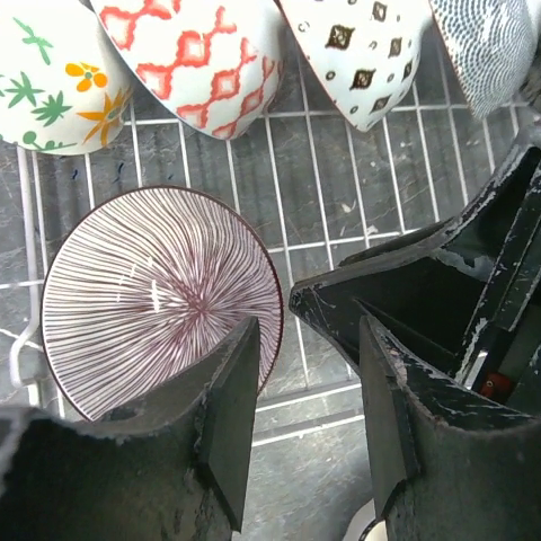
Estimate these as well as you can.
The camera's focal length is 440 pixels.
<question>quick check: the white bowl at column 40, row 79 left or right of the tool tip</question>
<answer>left</answer>
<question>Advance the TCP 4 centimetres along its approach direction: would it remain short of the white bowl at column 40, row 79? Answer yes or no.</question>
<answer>Yes</answer>
